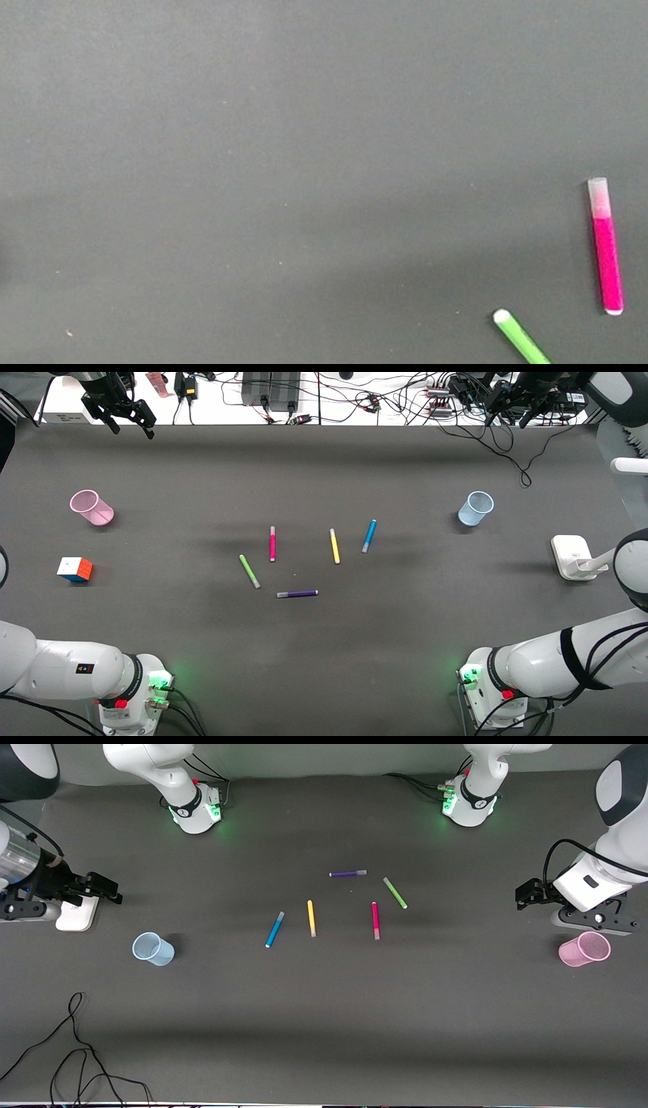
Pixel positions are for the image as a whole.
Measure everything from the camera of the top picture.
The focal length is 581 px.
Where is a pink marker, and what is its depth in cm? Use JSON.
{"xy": [605, 247], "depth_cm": 52.0}
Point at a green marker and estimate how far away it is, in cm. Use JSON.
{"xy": [537, 363], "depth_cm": 53.5}
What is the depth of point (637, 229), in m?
0.53
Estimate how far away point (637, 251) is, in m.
0.53
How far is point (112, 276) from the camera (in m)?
0.54
